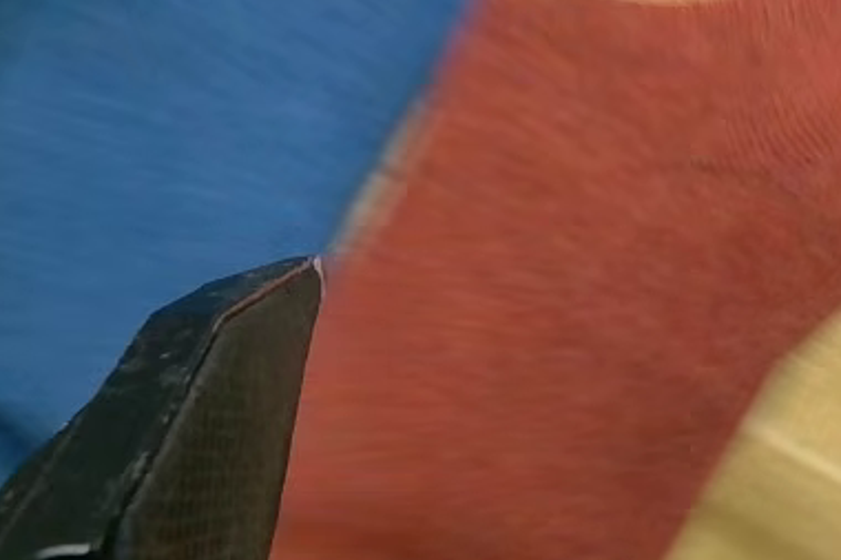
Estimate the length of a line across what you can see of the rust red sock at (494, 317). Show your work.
Physical span ≈ 7.7 cm
Endpoints: (358, 245), (726, 439)
Span in pixels = √((726 − 358)² + (439 − 245)²) = 416 px
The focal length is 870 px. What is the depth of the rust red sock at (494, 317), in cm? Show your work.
Distance = focal length × physical span / span in pixels = 870 × 7.7 / 416 = 16.1 cm
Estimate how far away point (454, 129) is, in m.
0.168
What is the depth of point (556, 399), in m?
0.158
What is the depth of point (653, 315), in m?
0.161
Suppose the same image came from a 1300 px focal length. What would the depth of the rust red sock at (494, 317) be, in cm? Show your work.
Distance = focal length × physical span / span in pixels = 1300 × 7.7 / 416 = 24.1 cm
